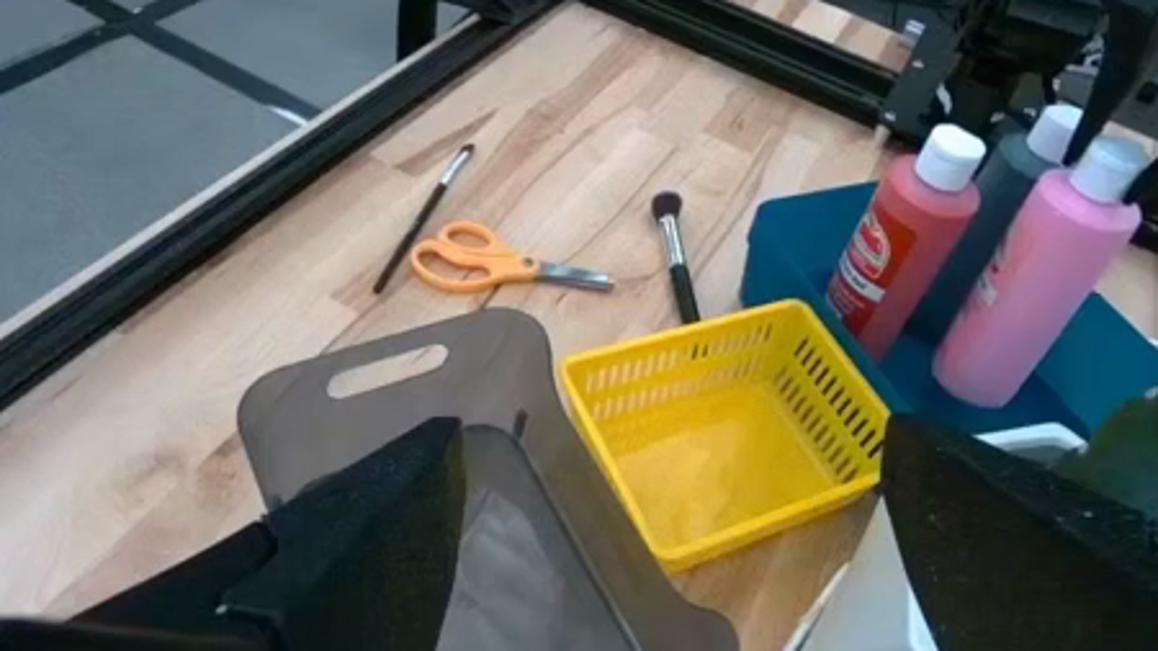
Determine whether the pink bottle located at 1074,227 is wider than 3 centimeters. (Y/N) Y
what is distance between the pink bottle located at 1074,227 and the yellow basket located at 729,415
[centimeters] 20.0
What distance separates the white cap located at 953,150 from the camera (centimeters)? 40.4
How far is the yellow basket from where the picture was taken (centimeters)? 47.6
